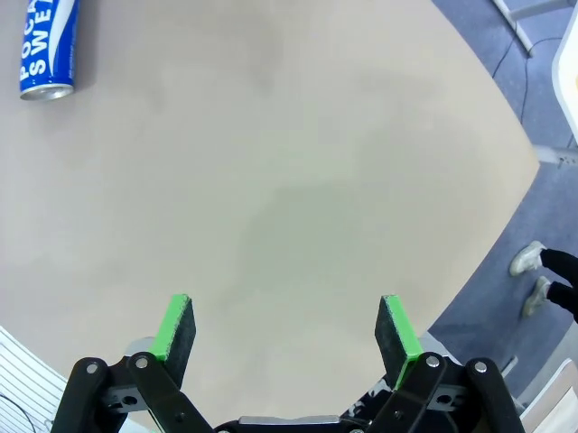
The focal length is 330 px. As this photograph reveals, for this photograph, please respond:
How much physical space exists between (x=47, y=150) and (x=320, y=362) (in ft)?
1.183

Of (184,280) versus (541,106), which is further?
(541,106)

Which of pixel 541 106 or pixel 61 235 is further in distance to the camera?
pixel 541 106

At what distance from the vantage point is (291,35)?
0.260m

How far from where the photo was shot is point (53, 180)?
246 mm

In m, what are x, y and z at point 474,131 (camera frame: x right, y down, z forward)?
(0.209, -0.104, 0.317)

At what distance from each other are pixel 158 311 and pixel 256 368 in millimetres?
122

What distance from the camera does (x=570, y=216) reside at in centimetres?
152.7

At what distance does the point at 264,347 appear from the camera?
326mm

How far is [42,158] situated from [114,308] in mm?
163

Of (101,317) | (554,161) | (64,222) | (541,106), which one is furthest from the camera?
(541,106)

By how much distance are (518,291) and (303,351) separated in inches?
71.26

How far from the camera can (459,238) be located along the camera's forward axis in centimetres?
34.3

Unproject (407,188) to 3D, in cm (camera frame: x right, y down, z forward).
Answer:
(12.0, -3.5, 31.5)

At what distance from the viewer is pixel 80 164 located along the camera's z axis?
9.81 inches

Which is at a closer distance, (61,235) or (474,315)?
(61,235)

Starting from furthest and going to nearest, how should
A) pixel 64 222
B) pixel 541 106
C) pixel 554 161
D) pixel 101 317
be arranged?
pixel 541 106, pixel 554 161, pixel 101 317, pixel 64 222

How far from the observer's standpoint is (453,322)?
1458 millimetres

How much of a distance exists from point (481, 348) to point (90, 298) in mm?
1968

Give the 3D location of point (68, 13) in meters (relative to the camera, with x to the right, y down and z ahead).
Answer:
(-0.184, -0.174, 0.183)

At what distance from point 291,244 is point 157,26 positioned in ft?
0.784

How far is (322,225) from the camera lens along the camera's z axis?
1.006 ft

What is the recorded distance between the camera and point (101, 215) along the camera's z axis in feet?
0.865
